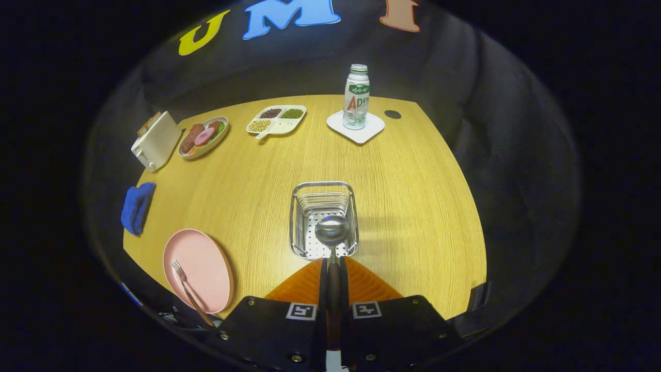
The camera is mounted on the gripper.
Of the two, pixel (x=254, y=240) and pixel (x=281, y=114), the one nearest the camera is pixel (x=254, y=240).
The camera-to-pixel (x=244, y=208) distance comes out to 11 in.
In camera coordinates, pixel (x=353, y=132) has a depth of 15 in.
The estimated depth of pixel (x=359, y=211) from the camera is 11 in.
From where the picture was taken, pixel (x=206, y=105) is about 20 in away.
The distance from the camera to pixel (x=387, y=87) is 20 in.
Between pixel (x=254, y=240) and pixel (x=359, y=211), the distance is 7 in.
